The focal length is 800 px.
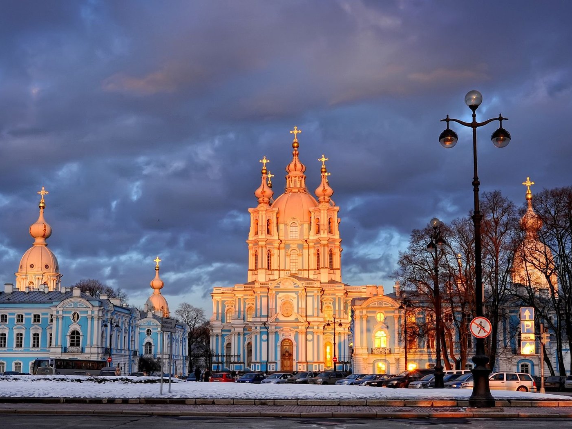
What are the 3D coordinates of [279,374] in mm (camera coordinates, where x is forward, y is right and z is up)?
(52291, -410, -10403)

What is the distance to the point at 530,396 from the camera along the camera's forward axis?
26940 mm

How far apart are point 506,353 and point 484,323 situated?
180ft

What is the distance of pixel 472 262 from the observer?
5166 centimetres

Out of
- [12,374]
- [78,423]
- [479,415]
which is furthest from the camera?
[12,374]

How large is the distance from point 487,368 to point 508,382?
46.4 ft

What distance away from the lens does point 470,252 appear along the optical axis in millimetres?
51224

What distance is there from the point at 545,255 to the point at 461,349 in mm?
10956

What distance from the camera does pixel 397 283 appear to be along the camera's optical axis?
75555 millimetres

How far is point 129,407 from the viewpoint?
78.2ft

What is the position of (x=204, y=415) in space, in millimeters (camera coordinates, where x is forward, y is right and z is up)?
(21750, -2201, -5426)

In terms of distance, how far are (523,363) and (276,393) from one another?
174 ft

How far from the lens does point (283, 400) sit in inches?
1017

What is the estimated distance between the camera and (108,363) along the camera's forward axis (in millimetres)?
77107

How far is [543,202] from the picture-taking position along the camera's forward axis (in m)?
52.8

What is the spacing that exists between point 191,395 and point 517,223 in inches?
1208

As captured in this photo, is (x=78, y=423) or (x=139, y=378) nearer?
(x=78, y=423)

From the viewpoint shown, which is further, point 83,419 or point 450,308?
point 450,308

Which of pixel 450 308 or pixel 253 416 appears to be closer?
pixel 253 416

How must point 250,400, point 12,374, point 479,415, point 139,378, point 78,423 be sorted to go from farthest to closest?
point 12,374 > point 139,378 > point 250,400 > point 479,415 > point 78,423

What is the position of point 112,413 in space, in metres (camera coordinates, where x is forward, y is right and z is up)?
(22.08, -4.74, -5.46)

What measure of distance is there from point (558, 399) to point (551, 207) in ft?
92.9

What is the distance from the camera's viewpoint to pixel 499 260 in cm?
5229
